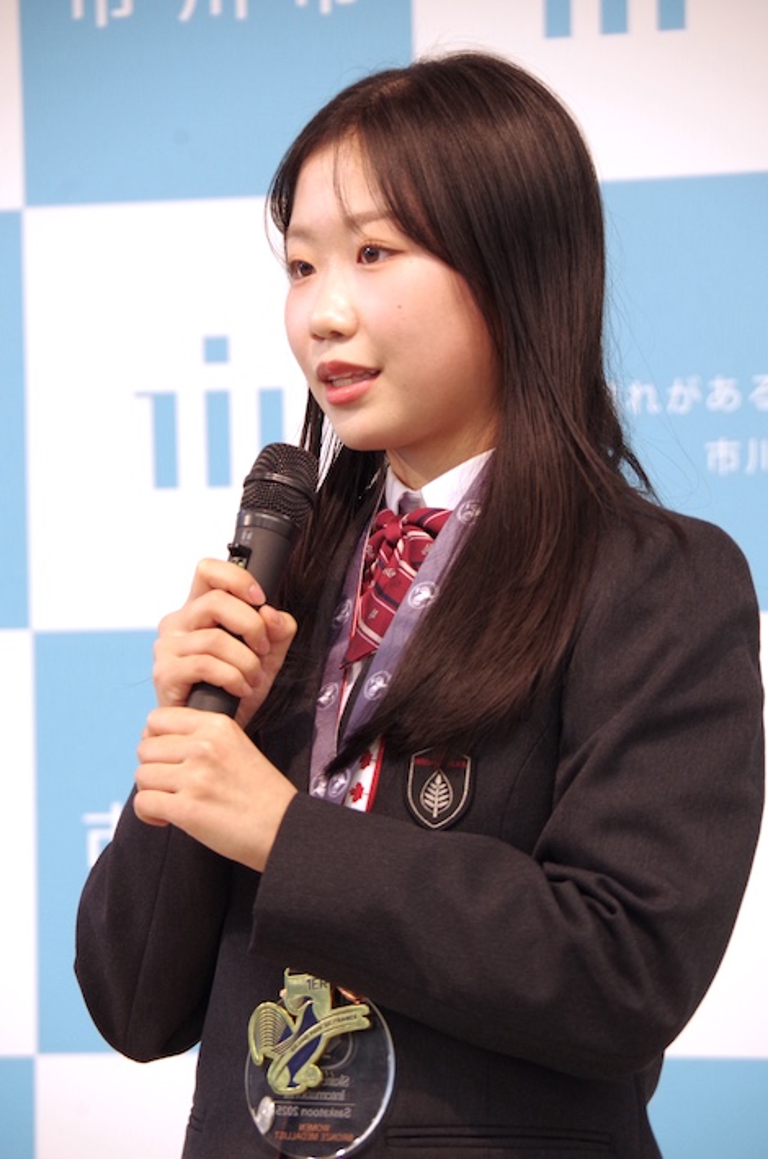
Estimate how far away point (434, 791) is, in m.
3.758
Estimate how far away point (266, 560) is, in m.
3.708
